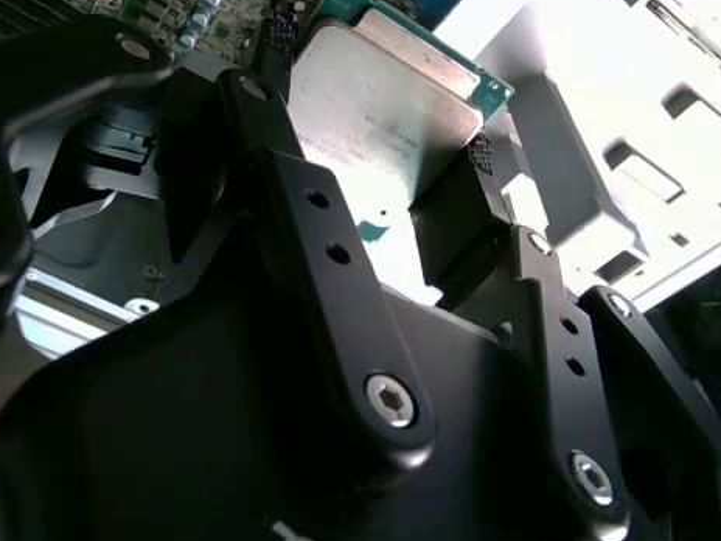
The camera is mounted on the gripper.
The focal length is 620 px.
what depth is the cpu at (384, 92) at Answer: 146 mm
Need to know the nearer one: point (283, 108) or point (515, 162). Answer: point (283, 108)
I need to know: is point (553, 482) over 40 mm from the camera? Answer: yes
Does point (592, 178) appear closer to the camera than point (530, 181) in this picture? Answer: yes
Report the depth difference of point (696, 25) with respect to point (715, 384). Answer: -1158 mm
